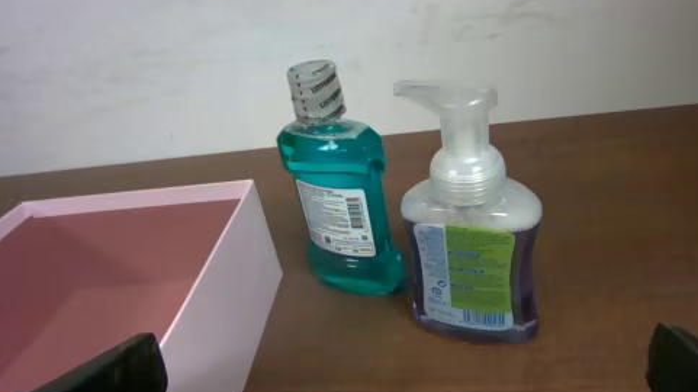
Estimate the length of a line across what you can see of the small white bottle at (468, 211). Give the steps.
Real size ≈ 7.9 cm
Opposite edges: (402, 214), (540, 208)
Apparent size = √((540 - 402)² + (214 - 208)²) = 138 px
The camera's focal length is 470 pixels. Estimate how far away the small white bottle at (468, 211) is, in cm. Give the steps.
Depth = focal length × real size / apparent size = 470 × 7.9 / 138 = 26.9 cm
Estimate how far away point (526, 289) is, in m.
0.284
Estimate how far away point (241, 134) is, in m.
0.637
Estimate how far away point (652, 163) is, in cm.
48.2
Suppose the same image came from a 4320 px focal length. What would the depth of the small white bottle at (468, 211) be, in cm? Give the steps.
Depth = focal length × real size / apparent size = 4320 × 7.9 / 138 = 247.3 cm
